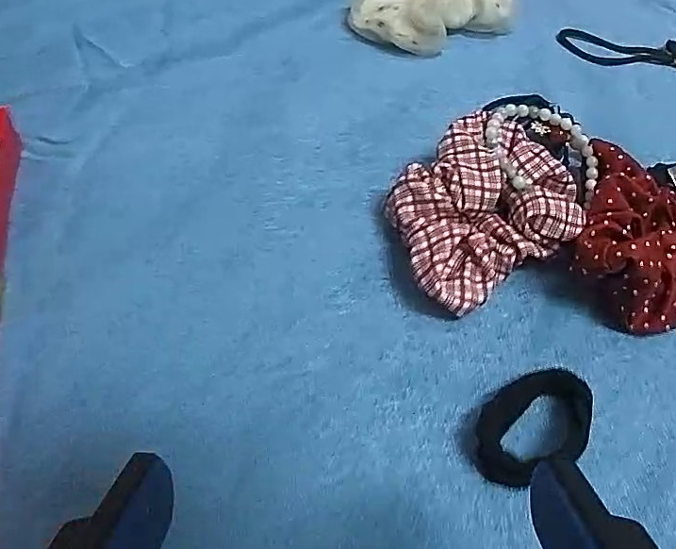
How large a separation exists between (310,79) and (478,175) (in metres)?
0.15

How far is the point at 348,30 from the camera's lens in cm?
37.9

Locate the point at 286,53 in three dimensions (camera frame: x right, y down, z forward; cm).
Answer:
(-3.4, -14.5, 36.0)

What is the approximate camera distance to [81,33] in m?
0.39

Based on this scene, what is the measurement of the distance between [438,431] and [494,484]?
27mm

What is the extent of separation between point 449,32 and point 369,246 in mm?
215

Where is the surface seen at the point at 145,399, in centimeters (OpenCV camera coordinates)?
(-7.2, 4.6, 20.5)

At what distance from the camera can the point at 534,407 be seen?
201mm

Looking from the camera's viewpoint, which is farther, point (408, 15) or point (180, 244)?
point (408, 15)

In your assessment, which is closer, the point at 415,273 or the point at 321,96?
the point at 415,273

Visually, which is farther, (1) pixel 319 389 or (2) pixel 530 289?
(2) pixel 530 289

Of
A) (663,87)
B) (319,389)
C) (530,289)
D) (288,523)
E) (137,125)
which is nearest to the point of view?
(288,523)

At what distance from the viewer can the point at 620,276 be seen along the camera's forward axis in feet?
0.67

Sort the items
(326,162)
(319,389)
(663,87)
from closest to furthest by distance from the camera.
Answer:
(319,389) < (326,162) < (663,87)

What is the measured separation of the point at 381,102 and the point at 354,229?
103 millimetres

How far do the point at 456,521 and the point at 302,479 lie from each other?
5.4cm

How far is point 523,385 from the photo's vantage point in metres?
0.20

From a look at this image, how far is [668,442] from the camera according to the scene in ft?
0.61

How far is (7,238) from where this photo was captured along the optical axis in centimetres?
25.7

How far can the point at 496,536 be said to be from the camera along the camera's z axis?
0.557 ft

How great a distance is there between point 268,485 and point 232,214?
129 millimetres

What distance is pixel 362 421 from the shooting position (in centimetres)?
20.0

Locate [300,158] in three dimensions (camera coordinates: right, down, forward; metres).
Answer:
(-0.019, -0.058, 0.289)
